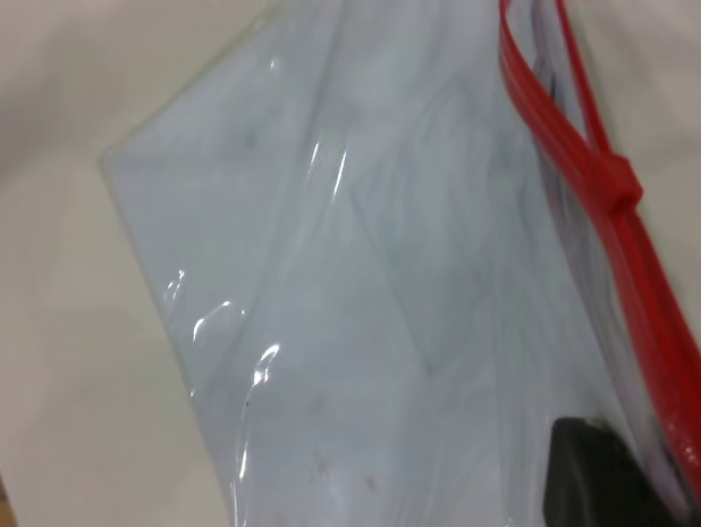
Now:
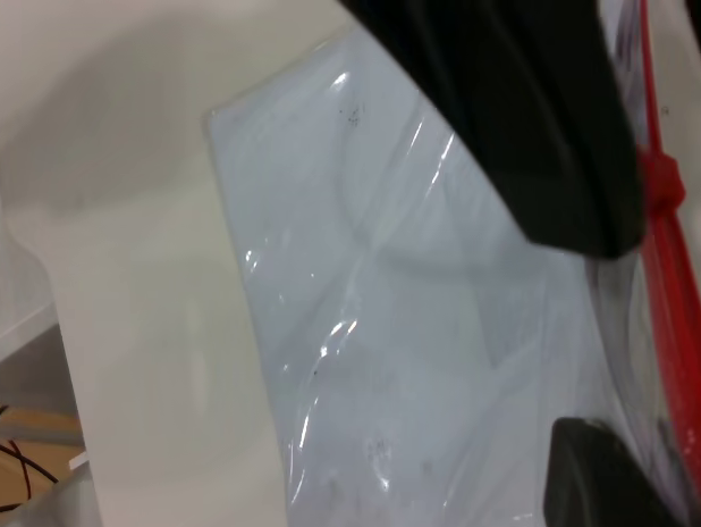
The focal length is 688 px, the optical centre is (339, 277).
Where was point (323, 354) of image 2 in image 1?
[255, 383]
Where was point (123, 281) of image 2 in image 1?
[40, 338]
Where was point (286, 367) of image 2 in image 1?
[218, 402]
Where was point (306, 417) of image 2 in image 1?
[244, 451]
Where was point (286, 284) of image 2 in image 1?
[206, 317]
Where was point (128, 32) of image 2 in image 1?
[15, 80]
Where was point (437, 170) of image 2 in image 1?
[339, 181]
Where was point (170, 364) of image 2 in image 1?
[100, 417]
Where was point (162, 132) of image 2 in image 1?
[62, 178]
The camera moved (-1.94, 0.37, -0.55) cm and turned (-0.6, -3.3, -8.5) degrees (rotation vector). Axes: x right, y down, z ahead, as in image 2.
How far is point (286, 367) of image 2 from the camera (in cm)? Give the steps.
In image 1: (218, 402)
Lens distortion: small
Without the rotation = (218, 402) rotated by (0.6, 3.3, 8.5) degrees = (242, 377)
Disparity in x = 242 - 286 = -44 px
Pixels from centre = 242 - 339 = -97 px
Depth = (focal length * move right - pixels from centre * move ahead) / disparity = (688 * (-1.94) - (-97) * (-0.55)) / (-44) = (-1334.72 - 53.35) / (-44) = -1388.07 / (-44) = 31.5 cm
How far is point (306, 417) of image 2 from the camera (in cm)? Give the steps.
In image 1: (244, 451)
Lens distortion: small
Without the rotation = (244, 451) rotated by (0.6, 3.3, 8.5) degrees = (260, 429)
Disparity in x = 260 - 306 = -46 px
Pixels from centre = 260 - 339 = -79 px
Depth = (focal length * move right - pixels from centre * move ahead) / disparity = (688 * (-1.94) - (-79) * (-0.55)) / (-46) = (-1334.72 - 43.45) / (-46) = -1378.17 / (-46) = 30.0 cm
